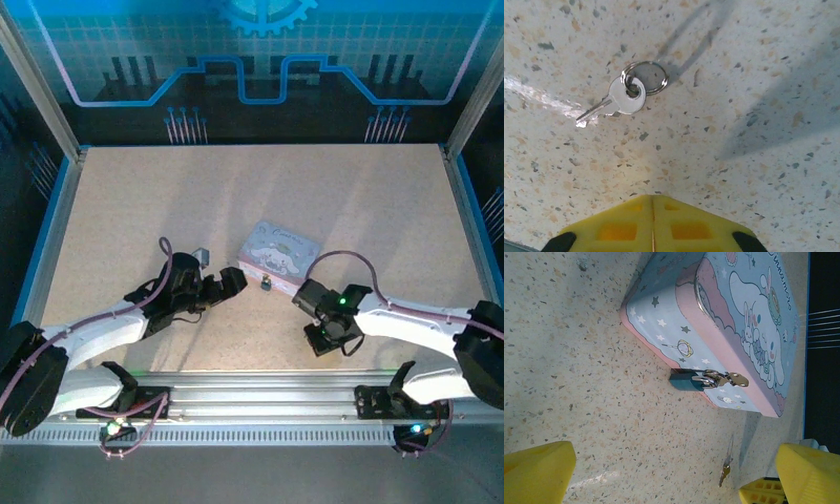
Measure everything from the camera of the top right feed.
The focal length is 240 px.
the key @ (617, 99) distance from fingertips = 4.3 centimeters
